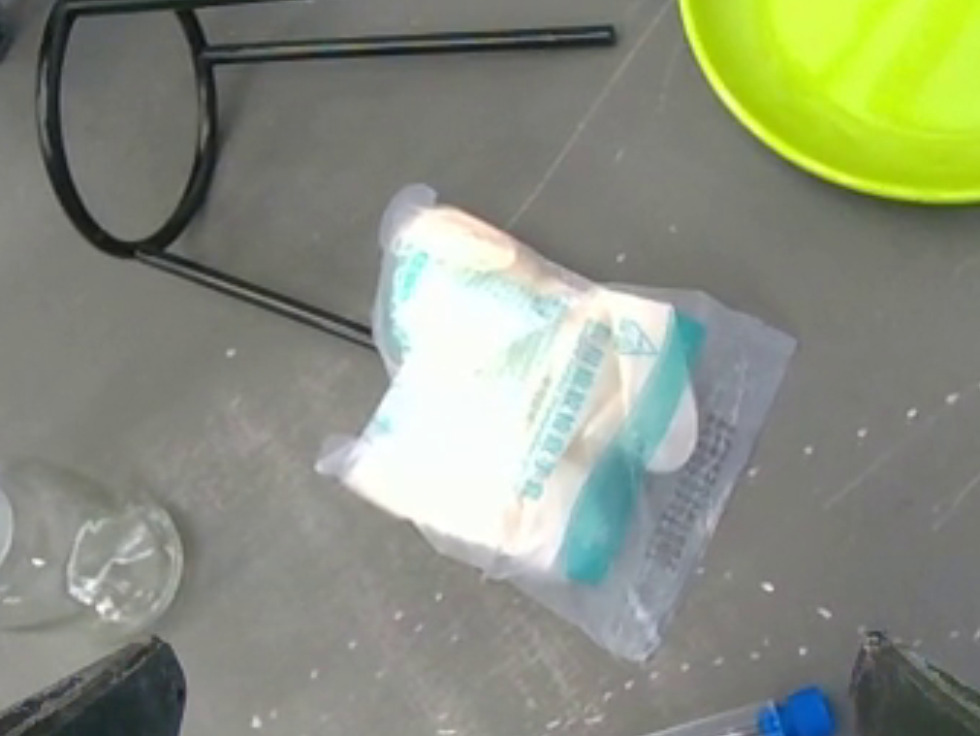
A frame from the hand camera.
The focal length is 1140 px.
Q1. Sweeping sideways from the photo's centre, which direction gets you to the edge without ever passing the lime-green plate @ (955,7), right or left?
A1. Left.

Q2. Moving the lime-green plate @ (955,7) away from the photo's centre by pushing: which side is the pusher on, right or left?
A2. Left.

